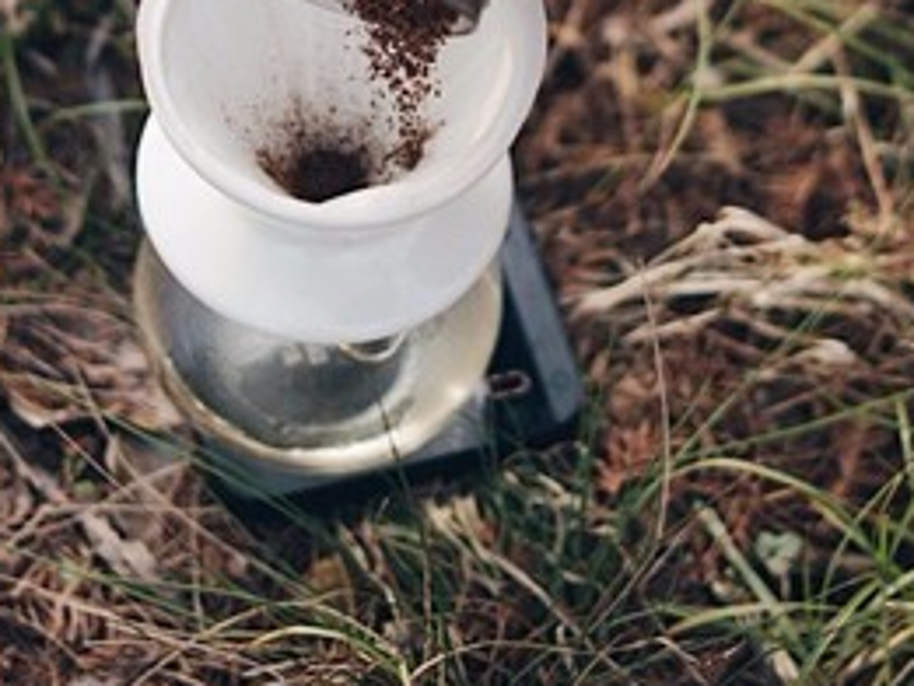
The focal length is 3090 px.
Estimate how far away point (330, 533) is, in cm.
93.6
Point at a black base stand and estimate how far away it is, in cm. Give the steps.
Location: (471, 435)
Opposite edges: (250, 516), (565, 337)
Size in pixels = √((565 - 250)² + (516 - 337)²) = 362 px
True size ≈ 11.1 cm
Depth = focal length · true size / size in pixels = 3090 · 11.1 / 362 = 94.7 cm
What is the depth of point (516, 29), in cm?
78.2
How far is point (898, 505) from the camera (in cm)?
97.5
